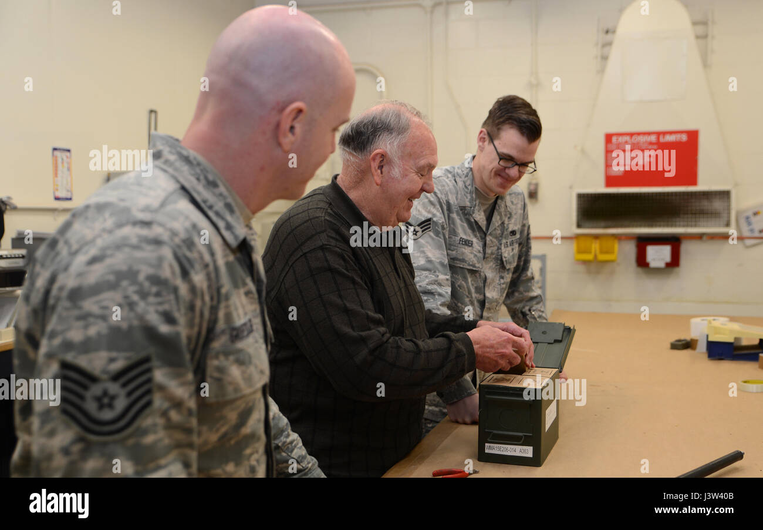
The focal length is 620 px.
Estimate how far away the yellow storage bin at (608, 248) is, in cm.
404.7
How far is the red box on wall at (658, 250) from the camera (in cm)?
395.3
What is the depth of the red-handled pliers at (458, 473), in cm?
130.2
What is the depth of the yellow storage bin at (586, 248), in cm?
408.2
